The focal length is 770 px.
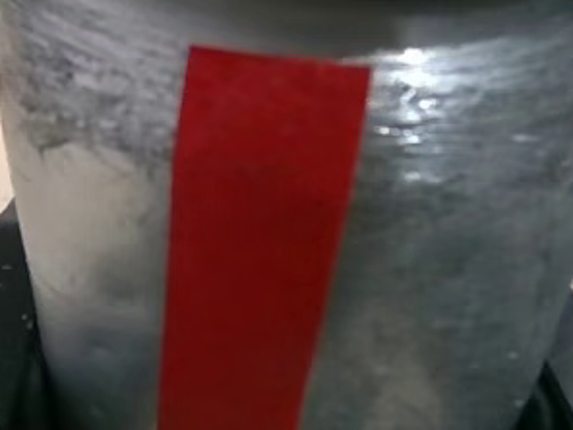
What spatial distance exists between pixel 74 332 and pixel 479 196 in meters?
0.032

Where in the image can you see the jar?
[306,324]

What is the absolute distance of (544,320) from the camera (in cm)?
6.2

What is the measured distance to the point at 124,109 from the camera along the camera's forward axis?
5.4 cm

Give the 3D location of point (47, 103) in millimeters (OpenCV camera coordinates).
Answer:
(-18, -8, 55)

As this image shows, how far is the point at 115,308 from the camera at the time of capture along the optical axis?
0.184ft

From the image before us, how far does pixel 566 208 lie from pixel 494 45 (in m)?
0.014

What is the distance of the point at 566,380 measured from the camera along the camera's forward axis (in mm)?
66

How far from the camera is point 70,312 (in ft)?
0.192

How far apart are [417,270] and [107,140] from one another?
0.024 meters

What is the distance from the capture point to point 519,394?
0.215ft

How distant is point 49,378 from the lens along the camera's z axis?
0.212ft

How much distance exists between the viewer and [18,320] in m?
0.064

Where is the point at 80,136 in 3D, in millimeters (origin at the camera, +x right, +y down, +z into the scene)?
(-15, -6, 54)

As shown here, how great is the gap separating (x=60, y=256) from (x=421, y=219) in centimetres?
2.7
